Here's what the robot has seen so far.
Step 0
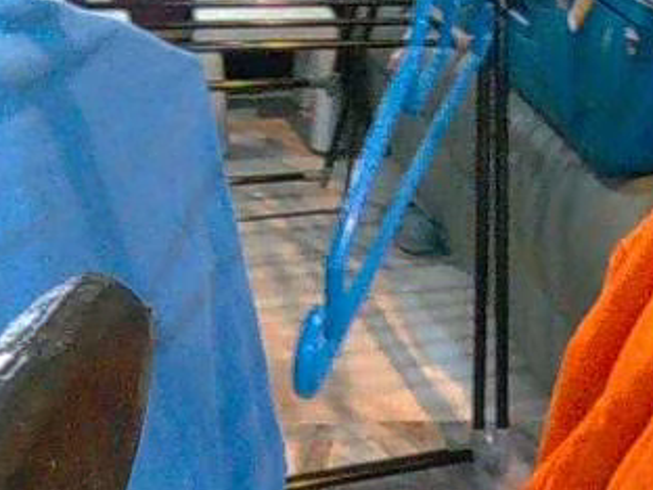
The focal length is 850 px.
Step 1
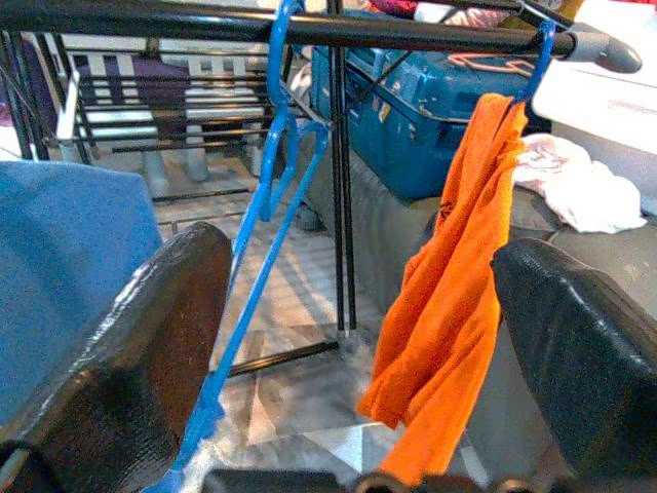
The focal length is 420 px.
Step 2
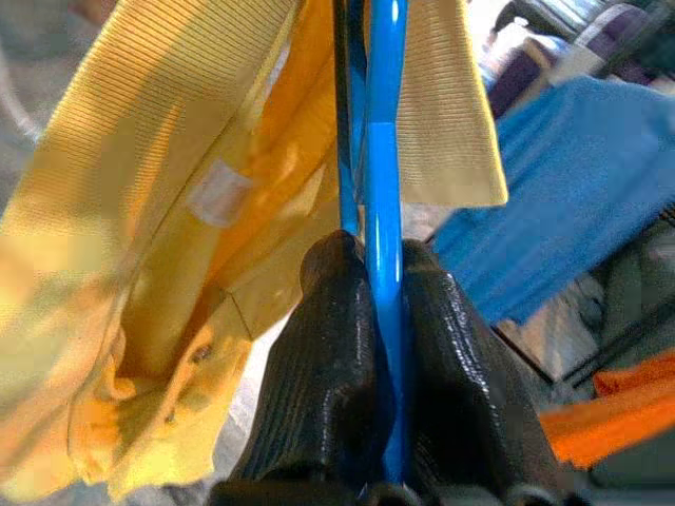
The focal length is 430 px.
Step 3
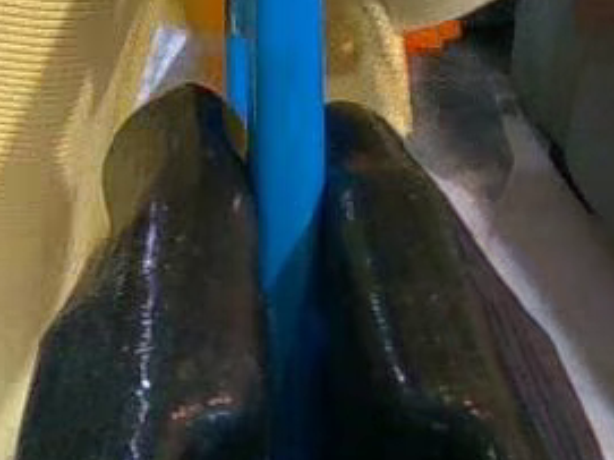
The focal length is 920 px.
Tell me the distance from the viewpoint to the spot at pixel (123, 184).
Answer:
~3.2 inches
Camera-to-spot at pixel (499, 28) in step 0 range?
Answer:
~38.9 inches
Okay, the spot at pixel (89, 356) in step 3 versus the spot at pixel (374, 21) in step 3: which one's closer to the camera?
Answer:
the spot at pixel (89, 356) in step 3
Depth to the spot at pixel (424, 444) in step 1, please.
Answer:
~16.2 inches
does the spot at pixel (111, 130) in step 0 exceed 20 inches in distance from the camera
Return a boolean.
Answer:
false
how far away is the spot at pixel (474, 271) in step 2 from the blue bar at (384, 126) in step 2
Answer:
~28.1 inches
